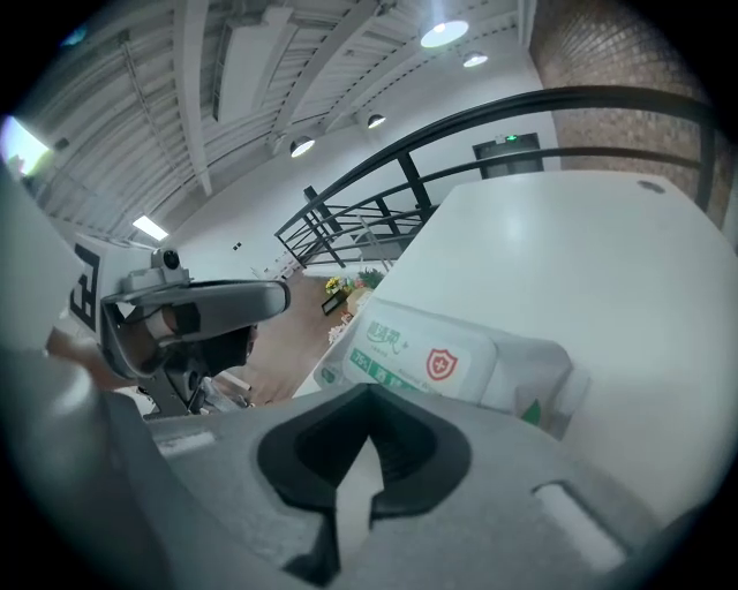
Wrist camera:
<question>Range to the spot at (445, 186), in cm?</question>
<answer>around 496 centimeters</answer>
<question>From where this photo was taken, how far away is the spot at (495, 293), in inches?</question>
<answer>around 6 inches</answer>
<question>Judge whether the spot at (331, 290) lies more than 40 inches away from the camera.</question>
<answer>yes</answer>
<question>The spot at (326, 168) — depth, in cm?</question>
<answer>around 423 centimeters</answer>
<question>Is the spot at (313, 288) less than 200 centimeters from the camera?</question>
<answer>no</answer>
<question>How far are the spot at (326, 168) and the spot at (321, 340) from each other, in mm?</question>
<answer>around 4837 millimeters</answer>
